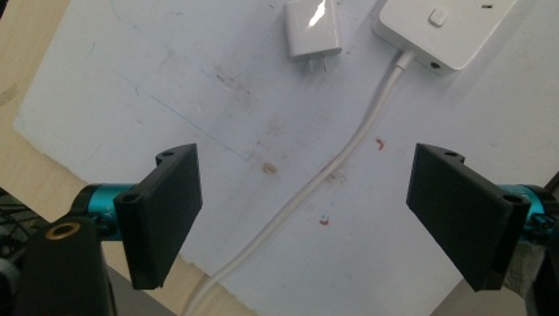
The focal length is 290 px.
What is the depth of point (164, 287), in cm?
32.8
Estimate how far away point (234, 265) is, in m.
0.312
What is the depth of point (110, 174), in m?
0.324
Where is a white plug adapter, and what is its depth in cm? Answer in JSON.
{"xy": [311, 15], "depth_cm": 24.7}
